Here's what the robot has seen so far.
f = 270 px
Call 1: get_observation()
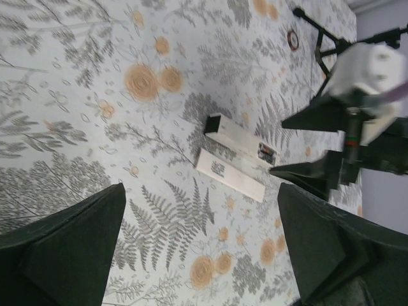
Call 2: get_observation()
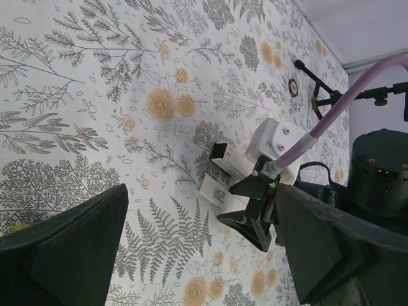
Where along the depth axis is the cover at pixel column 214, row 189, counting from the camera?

Roughly 38.2 centimetres.

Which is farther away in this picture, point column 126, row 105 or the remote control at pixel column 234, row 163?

The remote control at pixel column 234, row 163 is farther.

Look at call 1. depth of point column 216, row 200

Close to 36.6 centimetres.

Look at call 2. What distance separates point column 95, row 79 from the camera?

Its depth is about 27.0 centimetres.

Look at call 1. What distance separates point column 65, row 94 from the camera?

The depth is 24.0 centimetres.

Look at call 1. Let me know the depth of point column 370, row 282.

Estimated at 6.6 centimetres.

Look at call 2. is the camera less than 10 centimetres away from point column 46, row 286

yes

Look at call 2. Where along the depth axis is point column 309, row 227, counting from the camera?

It's 10.3 centimetres away.

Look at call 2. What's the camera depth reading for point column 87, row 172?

It's 25.7 centimetres away.

